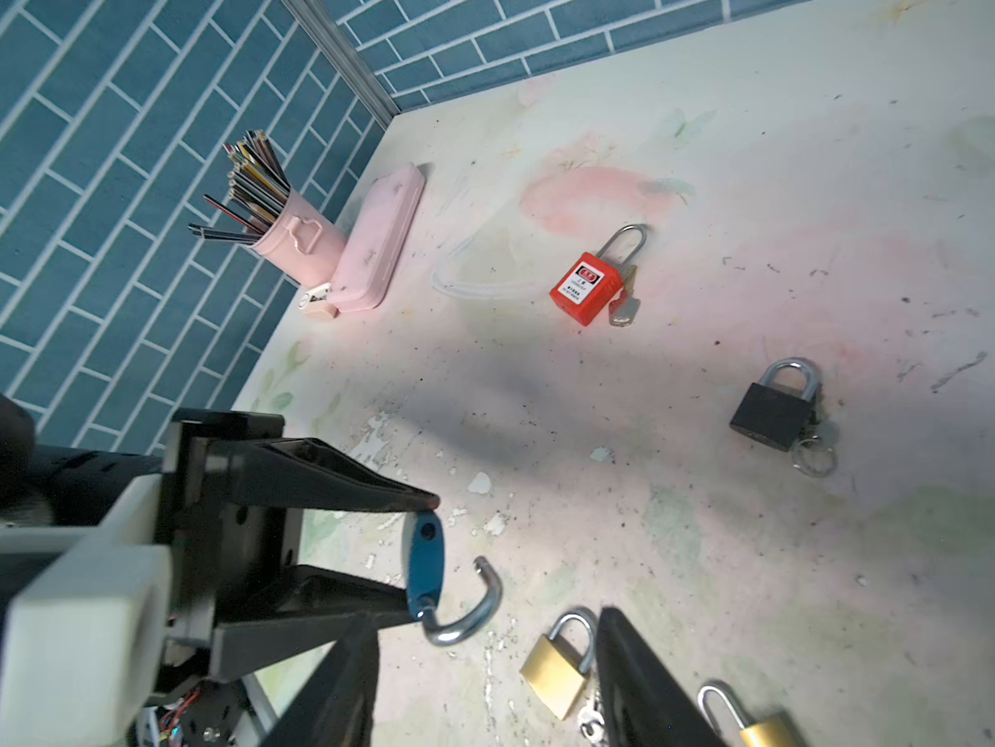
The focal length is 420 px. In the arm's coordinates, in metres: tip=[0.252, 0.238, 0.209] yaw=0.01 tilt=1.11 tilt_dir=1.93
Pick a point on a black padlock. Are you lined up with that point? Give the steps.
Black padlock: pixel (775, 416)
Where the gripper would land if it went straight down: (672, 645)
Gap right in the picture ≈ 0.083 m
Gap up in the picture ≈ 0.106 m
Picture right, in the arm's axes = (cos(yaw), sin(yaw)) = (cos(0.01), sin(0.01)) = (1.000, 0.010)
Picture up, in the arm's axes = (-sin(yaw), cos(yaw)) = (-0.010, 1.000)
Move = gap right · picture right + gap up · picture up = 0.083 · (1.000, 0.010) + 0.106 · (-0.010, 1.000) = (0.082, 0.107) m
Goal = tip + move = (0.252, 0.238) + (0.082, 0.107) = (0.334, 0.345) m
Length of the move = √(0.082² + 0.107²) = 0.135 m
Lined up (within 0.02 m)? 0.135 ≥ 0.02, so no
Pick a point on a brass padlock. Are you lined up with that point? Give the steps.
Brass padlock: pixel (555, 678)
Where the gripper would land if it went straight down: (672, 645)
Gap right in the picture ≈ -0.069 m
Gap up in the picture ≈ -0.015 m
Picture right, in the arm's axes = (cos(yaw), sin(yaw)) = (cos(0.01), sin(0.01)) = (1.000, 0.010)
Picture up, in the arm's axes = (-sin(yaw), cos(yaw)) = (-0.010, 1.000)
Move = gap right · picture right + gap up · picture up = -0.069 · (1.000, 0.010) + (-0.015) · (-0.010, 1.000) = (-0.069, -0.016) m
Goal = tip + move = (0.252, 0.238) + (-0.069, -0.016) = (0.183, 0.222) m
Length of the move = √((-0.069)² + (-0.016)²) = 0.071 m
Lined up (within 0.02 m)? 0.071 ≥ 0.02, so no
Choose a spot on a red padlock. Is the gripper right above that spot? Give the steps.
Red padlock: pixel (592, 281)
Where the gripper would land if it went straight down: (672, 645)
Gap right in the picture ≈ -0.002 m
Gap up in the picture ≈ 0.237 m
Picture right, in the arm's axes = (cos(yaw), sin(yaw)) = (cos(0.01), sin(0.01)) = (1.000, 0.010)
Picture up, in the arm's axes = (-sin(yaw), cos(yaw)) = (-0.010, 1.000)
Move = gap right · picture right + gap up · picture up = -0.002 · (1.000, 0.010) + 0.237 · (-0.010, 1.000) = (-0.004, 0.237) m
Goal = tip + move = (0.252, 0.238) + (-0.004, 0.237) = (0.248, 0.475) m
Length of the move = √((-0.004)² + 0.237²) = 0.237 m
Lined up (within 0.02 m)? 0.237 ≥ 0.02, so no
